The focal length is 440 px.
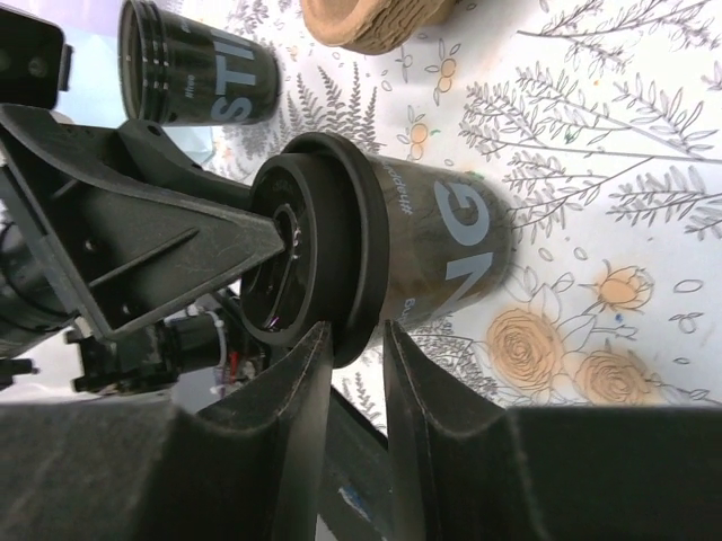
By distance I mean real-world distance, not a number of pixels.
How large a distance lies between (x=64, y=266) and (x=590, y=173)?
0.214 meters

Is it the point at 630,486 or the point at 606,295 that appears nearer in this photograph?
the point at 630,486

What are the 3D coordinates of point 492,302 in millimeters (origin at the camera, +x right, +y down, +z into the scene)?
(66, 14, 222)

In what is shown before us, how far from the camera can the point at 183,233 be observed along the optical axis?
0.174 metres

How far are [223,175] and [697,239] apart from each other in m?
0.433

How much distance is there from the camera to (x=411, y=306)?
161mm

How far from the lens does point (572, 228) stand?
0.610 feet

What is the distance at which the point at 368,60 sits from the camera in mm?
276

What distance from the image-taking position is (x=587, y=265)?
0.182 m

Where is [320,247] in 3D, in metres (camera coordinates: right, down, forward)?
(-0.012, -0.009, 0.137)

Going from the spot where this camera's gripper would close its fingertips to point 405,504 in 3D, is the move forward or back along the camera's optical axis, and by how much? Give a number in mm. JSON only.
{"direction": "back", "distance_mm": 73}

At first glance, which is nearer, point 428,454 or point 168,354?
point 428,454

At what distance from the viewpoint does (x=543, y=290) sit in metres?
0.200

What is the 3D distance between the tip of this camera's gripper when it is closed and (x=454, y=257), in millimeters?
51

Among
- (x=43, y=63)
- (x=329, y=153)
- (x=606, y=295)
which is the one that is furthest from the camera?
(x=43, y=63)

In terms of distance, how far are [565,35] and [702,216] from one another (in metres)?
0.090

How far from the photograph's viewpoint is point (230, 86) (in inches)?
13.08

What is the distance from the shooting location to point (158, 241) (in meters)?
0.178

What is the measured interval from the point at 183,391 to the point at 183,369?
0.277 meters

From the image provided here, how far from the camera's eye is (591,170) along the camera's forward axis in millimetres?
177

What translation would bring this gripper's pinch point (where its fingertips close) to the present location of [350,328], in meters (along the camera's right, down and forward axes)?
(-0.002, -0.002, -0.007)

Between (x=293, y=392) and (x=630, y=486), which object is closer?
(x=630, y=486)

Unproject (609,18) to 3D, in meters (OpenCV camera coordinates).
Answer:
(0.094, -0.097, 0.166)

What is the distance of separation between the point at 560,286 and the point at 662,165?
0.061 meters

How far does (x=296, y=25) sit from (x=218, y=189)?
190 mm

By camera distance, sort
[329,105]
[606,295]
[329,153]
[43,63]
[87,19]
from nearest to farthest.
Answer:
1. [329,153]
2. [606,295]
3. [43,63]
4. [329,105]
5. [87,19]

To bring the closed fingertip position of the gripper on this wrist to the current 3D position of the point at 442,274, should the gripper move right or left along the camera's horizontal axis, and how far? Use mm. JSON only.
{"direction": "right", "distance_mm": 32}
